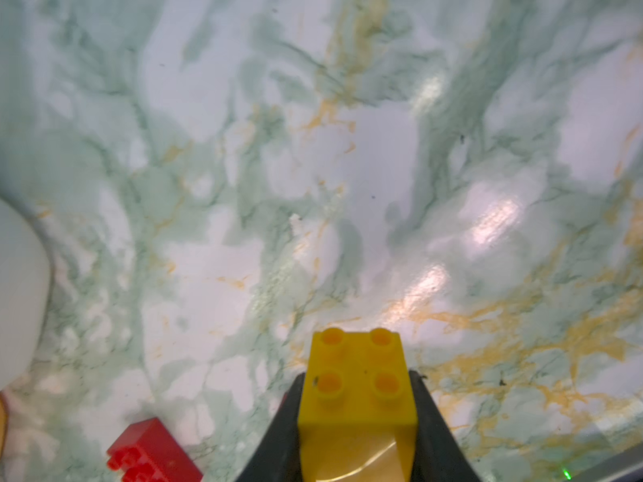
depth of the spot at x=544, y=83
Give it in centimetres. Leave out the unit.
9.6
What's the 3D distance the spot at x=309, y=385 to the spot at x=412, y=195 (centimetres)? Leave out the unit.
8.7
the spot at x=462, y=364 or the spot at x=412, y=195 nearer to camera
spot at x=412, y=195
